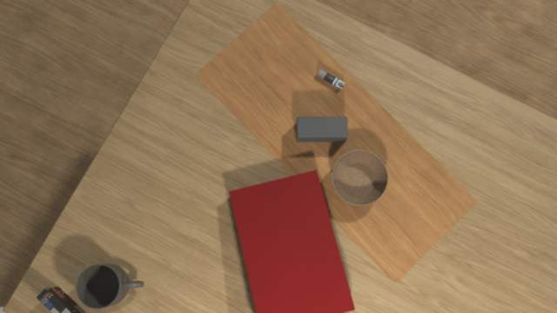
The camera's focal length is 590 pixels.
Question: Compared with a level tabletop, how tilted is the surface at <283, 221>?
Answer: roughly 8 degrees

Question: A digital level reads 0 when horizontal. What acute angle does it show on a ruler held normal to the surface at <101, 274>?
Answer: roughly 90 degrees

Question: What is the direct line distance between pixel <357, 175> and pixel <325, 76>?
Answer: roughly 18 centimeters

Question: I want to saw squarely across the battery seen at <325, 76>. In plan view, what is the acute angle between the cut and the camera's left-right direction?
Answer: roughly 56 degrees

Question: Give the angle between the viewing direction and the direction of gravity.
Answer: roughly 10 degrees

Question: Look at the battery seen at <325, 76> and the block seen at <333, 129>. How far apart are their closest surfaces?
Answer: roughly 6 centimeters

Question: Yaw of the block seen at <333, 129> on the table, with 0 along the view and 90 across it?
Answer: roughly 89 degrees

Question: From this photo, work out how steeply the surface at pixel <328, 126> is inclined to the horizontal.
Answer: roughly 0 degrees

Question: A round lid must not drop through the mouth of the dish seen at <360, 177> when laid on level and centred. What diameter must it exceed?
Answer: roughly 9 centimeters

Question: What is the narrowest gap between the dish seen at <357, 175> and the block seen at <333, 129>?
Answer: roughly 2 centimeters

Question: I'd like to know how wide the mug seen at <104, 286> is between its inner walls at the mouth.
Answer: roughly 7 centimeters

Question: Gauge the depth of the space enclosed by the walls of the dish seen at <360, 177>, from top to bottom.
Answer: roughly 3 centimeters

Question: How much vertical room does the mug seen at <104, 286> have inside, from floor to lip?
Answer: roughly 6 centimeters

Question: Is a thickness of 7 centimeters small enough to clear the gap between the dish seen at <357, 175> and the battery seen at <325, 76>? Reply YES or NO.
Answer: YES

